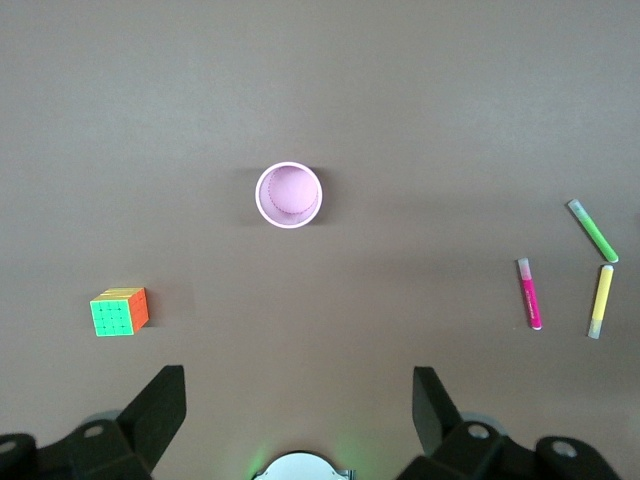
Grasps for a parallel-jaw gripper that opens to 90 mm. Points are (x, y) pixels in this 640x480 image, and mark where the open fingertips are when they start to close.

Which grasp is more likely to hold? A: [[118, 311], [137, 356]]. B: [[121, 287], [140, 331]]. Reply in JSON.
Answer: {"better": "B", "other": "finger_hits_object"}

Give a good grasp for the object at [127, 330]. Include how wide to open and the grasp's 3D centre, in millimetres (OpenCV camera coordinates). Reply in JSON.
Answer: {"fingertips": [[120, 286], [139, 332]], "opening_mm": 83, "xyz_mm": [-315, 107, 630]}

